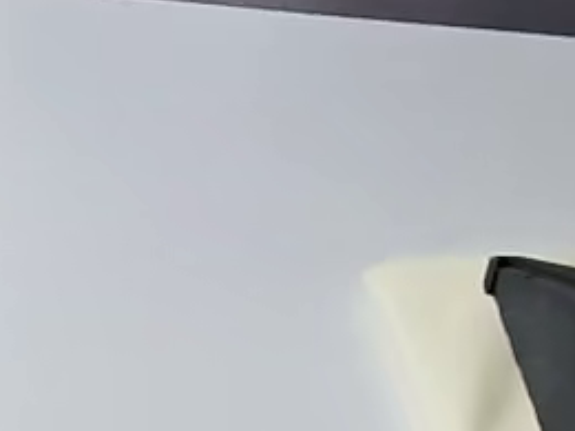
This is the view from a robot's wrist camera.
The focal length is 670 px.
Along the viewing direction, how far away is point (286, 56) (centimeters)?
35.7

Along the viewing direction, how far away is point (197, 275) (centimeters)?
20.7

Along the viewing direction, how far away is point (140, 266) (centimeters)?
20.5

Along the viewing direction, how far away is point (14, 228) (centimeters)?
20.6

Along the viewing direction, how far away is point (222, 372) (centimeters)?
17.8

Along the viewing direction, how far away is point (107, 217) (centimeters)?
22.1

